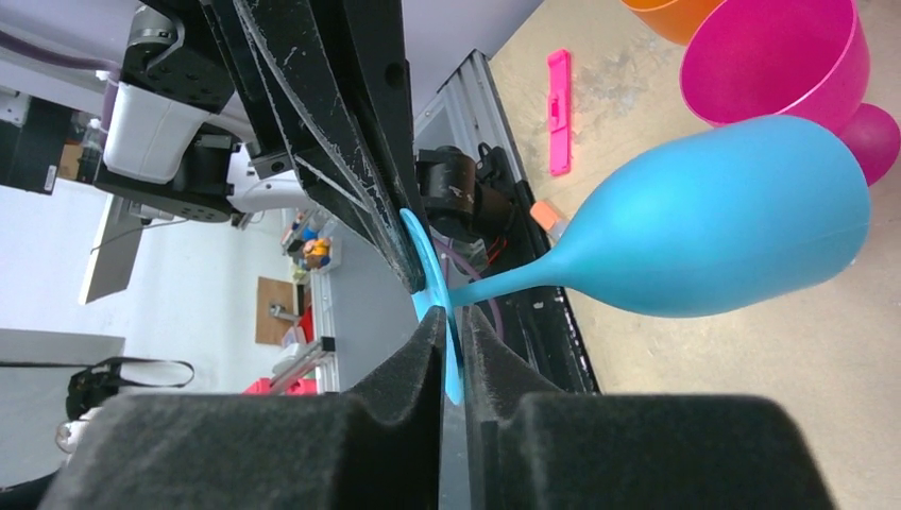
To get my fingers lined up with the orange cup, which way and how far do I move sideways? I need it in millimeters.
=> 146 mm to the right
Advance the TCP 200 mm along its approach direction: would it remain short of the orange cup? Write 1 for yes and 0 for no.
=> 1
